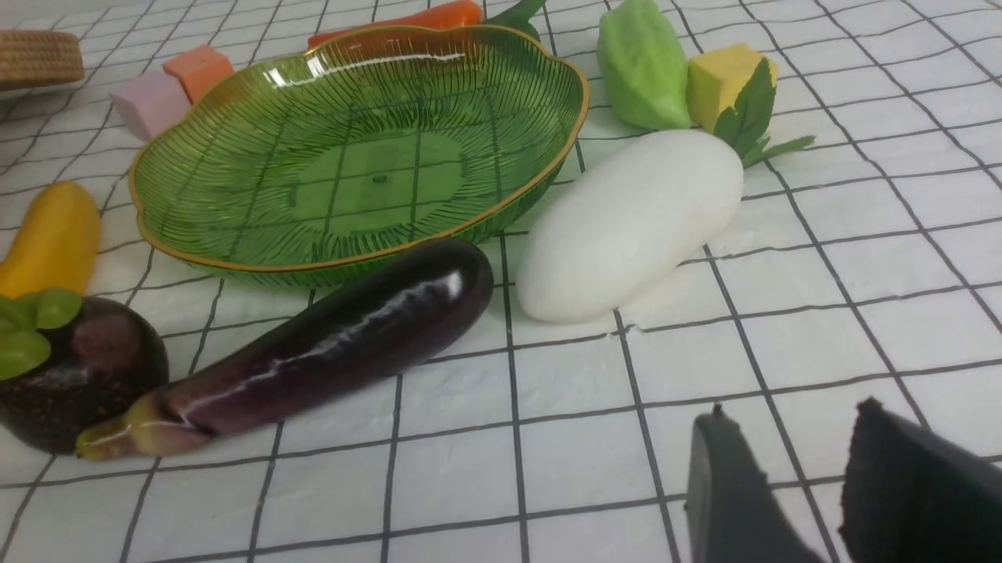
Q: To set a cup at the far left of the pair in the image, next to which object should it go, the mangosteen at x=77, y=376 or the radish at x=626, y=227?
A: the mangosteen
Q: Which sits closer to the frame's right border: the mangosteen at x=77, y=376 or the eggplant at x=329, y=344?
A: the eggplant
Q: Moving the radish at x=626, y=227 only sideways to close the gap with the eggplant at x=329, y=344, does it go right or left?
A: left
